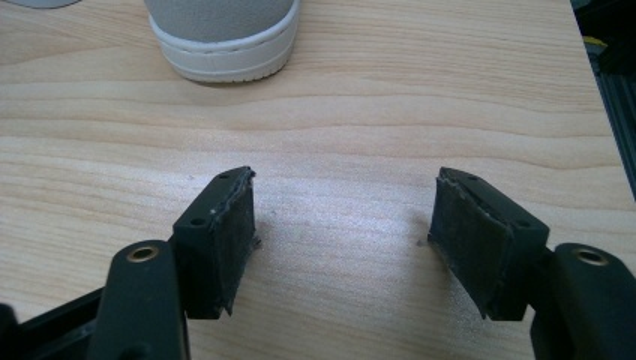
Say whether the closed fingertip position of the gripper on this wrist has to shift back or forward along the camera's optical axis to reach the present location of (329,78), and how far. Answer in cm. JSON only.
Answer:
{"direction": "forward", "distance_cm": 2.9}

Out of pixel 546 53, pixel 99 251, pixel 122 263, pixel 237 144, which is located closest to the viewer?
pixel 122 263

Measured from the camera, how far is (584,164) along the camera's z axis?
0.121 meters

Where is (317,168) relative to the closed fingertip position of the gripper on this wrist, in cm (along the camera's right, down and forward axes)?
(-0.9, -1.1, 0.7)

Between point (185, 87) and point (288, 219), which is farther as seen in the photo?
point (185, 87)

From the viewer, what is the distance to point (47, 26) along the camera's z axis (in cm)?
15.8

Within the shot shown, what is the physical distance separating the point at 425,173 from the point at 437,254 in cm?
3.0

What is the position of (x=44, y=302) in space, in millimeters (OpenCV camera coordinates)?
(-81, 37, 96)

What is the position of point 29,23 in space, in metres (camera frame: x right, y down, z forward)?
(-0.141, -0.076, 0.159)

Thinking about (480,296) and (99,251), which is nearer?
(480,296)

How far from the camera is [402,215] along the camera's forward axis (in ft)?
0.363

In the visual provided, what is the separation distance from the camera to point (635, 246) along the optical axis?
10.6cm

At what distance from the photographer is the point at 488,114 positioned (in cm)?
13.2

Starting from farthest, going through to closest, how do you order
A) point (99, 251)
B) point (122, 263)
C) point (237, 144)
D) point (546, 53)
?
point (546, 53)
point (237, 144)
point (99, 251)
point (122, 263)

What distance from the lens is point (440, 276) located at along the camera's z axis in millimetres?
101

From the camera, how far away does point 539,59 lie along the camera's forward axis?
148 mm

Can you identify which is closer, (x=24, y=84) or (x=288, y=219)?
(x=288, y=219)

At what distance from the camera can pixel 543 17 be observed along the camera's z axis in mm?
163

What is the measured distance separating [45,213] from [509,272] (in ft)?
0.454

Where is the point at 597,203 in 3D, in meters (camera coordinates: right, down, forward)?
(0.098, 0.008, 0.113)

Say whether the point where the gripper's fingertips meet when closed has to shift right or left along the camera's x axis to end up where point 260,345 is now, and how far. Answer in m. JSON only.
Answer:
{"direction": "left", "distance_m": 0.025}

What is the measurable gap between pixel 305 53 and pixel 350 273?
0.100m

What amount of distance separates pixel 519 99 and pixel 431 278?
89 millimetres

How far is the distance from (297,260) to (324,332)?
22 millimetres

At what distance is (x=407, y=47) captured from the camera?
0.152 metres

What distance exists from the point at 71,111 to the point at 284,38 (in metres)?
0.092

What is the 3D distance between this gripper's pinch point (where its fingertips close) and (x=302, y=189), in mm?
15
